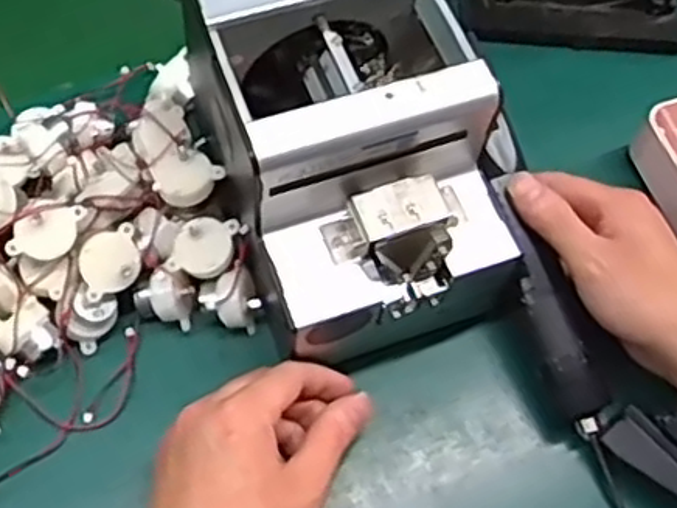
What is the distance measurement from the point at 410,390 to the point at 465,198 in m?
0.115

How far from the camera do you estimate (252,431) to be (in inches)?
16.64

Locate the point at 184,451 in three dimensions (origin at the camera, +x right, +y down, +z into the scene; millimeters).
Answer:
(-72, 91, 424)

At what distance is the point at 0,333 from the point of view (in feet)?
1.565

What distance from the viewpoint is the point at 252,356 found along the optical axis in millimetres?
513

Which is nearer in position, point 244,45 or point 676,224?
point 244,45

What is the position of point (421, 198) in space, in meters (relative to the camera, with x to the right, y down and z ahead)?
(0.041, -0.028, 0.442)

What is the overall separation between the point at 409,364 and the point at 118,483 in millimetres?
170

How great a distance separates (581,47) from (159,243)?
325mm

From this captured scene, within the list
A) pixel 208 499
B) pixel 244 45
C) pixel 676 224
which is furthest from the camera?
pixel 676 224

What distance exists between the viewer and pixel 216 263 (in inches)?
19.45

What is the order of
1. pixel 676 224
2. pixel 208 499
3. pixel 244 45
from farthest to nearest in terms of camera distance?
pixel 676 224
pixel 244 45
pixel 208 499

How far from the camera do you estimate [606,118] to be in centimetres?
64.8

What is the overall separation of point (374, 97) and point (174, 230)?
149mm

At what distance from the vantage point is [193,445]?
422 mm

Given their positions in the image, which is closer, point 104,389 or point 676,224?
point 104,389

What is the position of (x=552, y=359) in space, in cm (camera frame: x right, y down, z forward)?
(11.4, 5.6, 48.9)

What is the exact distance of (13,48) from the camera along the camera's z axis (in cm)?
68.9

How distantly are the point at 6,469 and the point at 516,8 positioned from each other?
432mm

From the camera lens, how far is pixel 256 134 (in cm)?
40.3

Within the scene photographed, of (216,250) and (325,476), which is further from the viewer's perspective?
(216,250)

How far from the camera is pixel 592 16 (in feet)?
1.988

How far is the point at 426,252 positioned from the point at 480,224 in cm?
3.7
